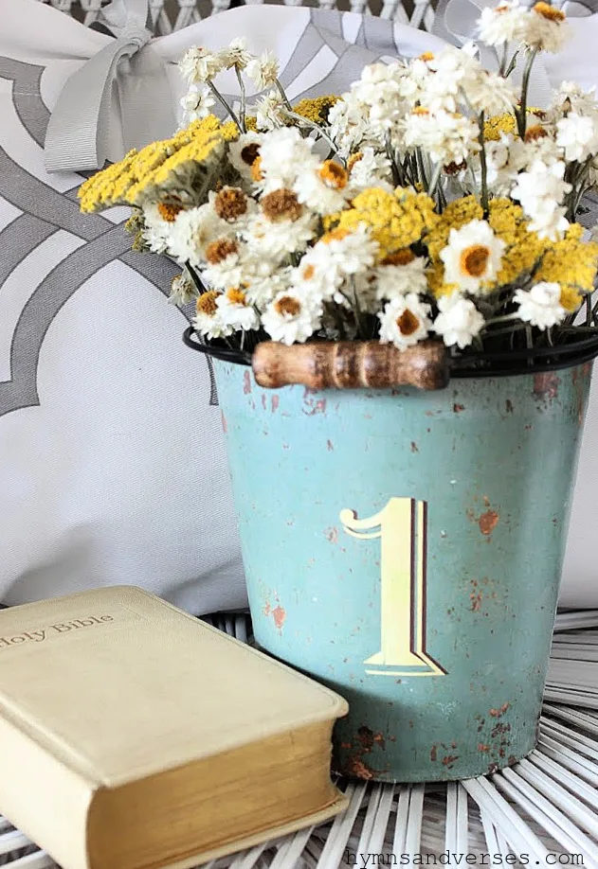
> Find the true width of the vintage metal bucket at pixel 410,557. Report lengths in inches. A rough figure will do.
about 7 in
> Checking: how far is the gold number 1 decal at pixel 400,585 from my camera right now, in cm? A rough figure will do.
about 69 cm
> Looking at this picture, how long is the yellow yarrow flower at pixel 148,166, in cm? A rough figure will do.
about 7 cm
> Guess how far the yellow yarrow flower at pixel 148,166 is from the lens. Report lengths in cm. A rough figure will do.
about 66 cm
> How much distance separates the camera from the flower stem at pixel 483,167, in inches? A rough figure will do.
about 25 in
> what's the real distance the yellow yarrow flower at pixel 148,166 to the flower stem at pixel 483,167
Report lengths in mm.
about 143 mm
